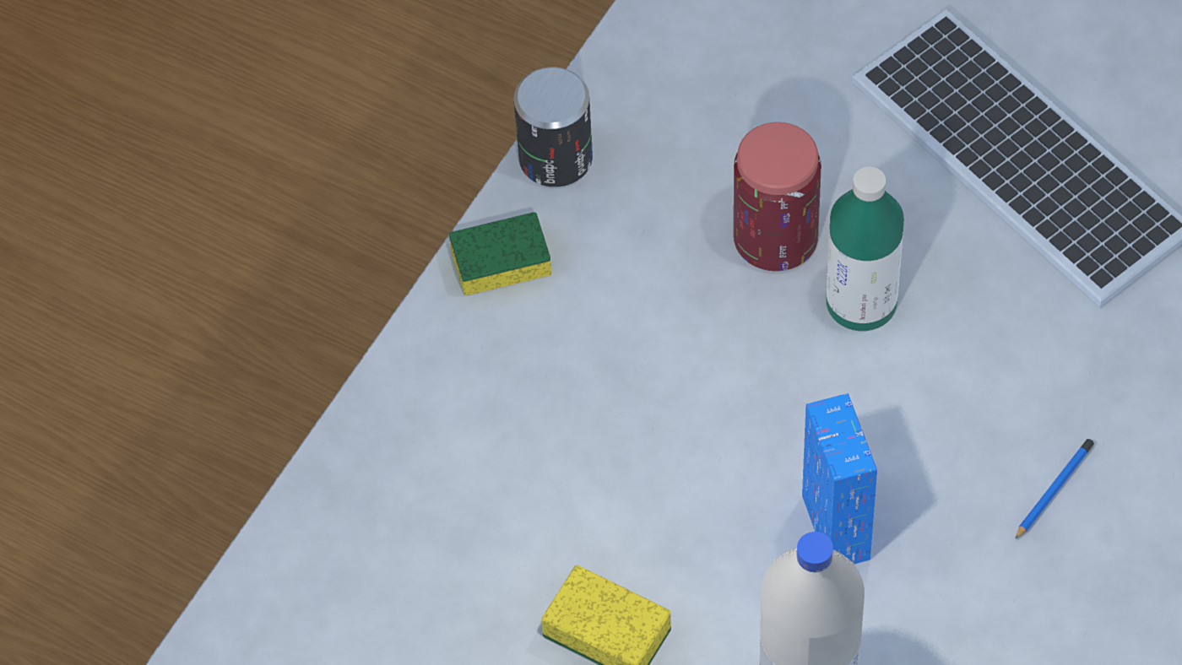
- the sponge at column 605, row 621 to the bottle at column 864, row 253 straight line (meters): 0.42
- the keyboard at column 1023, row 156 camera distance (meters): 3.43
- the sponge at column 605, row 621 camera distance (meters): 3.15
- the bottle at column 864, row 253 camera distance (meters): 3.23
